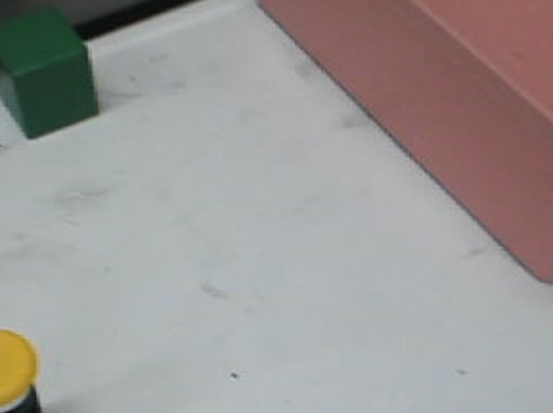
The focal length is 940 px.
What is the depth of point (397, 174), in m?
0.540
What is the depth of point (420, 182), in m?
0.537
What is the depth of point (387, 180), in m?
0.538
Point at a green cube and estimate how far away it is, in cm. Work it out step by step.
Pixel: (41, 60)
Edges: (24, 14), (61, 126)
Span in the image = sqrt((61 - 24)^2 + (126 - 14)^2) = 118 px
Actual span ≈ 6.6 cm
Depth = focal length * actual span / span in the image = 940 * 6.6 / 118 = 52.6 cm
